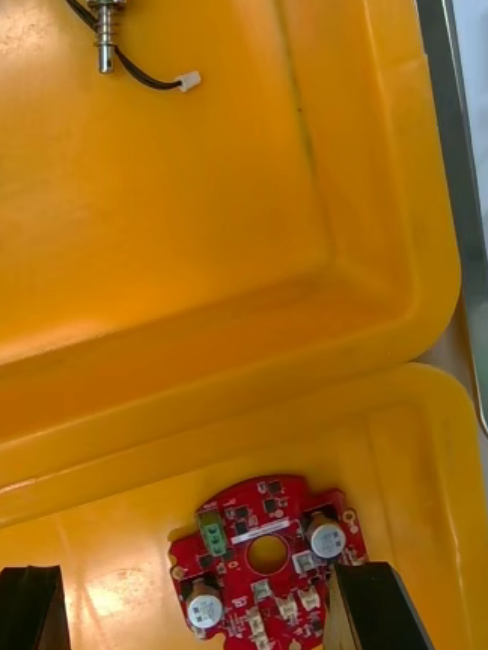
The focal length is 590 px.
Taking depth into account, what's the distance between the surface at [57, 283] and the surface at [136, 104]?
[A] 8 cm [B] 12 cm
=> [A] 8 cm
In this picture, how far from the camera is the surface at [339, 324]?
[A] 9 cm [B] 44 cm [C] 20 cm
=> [C] 20 cm
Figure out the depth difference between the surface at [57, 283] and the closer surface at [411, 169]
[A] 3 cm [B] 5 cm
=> [B] 5 cm
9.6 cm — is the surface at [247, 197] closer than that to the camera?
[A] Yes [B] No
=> [B] No
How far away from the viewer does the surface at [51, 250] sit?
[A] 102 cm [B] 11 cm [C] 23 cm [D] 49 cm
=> [C] 23 cm
